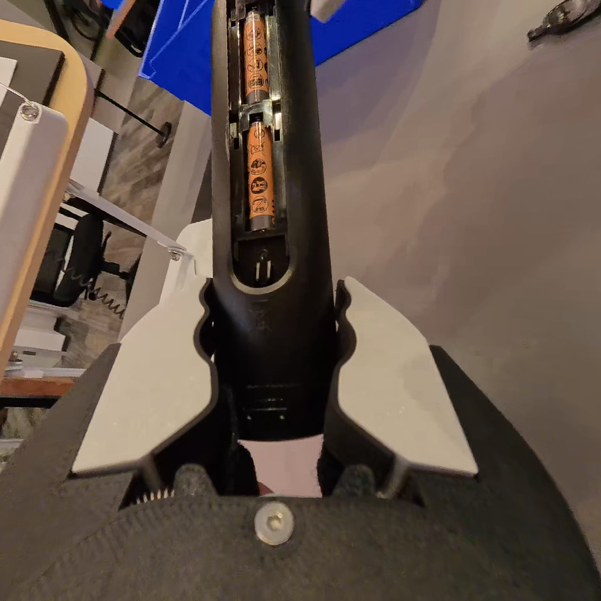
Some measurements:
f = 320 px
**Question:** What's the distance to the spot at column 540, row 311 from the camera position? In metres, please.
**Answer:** Approximately 0.151 m.

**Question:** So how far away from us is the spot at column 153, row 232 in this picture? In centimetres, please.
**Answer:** Approximately 30.9 cm.

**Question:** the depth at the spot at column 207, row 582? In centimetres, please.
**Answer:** Approximately 4.1 cm.

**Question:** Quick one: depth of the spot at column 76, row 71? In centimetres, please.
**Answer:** Approximately 21.4 cm.

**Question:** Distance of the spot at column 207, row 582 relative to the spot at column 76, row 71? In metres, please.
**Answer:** Approximately 0.302 m.

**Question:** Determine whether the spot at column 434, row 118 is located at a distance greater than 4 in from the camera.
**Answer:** Yes.

